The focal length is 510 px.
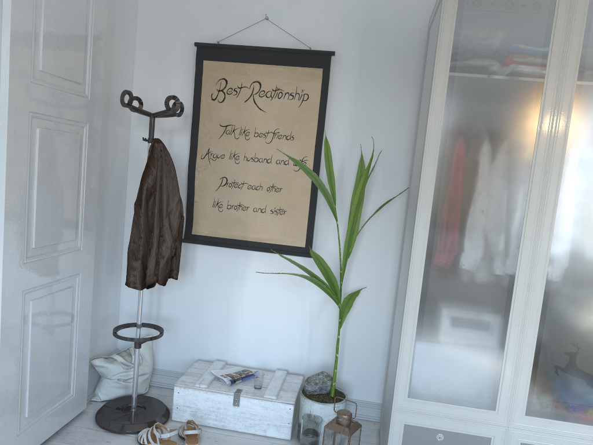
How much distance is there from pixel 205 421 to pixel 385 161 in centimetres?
169

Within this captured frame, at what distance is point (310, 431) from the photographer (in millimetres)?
2447

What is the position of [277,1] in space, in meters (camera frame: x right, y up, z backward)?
(-0.10, 1.27, -2.82)

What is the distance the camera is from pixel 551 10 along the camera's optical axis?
4.85 m

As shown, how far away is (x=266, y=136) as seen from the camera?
287cm

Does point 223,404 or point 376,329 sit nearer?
point 223,404

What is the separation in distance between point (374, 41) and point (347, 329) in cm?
160

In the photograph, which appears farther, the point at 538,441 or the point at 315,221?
the point at 315,221

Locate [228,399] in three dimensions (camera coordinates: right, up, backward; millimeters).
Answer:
(-351, -863, -2646)

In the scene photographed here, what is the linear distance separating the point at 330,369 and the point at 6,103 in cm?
210

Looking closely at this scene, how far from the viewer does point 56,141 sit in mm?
2195

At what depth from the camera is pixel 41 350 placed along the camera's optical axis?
88.8 inches

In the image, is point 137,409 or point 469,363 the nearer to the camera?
point 137,409

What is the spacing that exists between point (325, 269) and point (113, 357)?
136 cm

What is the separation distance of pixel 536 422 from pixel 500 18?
401cm

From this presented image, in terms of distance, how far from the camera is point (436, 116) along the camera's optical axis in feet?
6.72

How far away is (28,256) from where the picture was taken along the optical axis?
2.11 meters

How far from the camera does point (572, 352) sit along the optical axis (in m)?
3.96

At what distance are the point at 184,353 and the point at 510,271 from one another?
2.71 m

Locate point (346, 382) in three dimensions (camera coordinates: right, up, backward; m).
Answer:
(0.29, -0.87, -2.98)

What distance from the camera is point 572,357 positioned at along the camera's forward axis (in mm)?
3938

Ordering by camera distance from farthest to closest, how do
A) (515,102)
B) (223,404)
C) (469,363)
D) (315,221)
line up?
1. (515,102)
2. (469,363)
3. (315,221)
4. (223,404)

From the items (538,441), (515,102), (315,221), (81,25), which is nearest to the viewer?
(538,441)
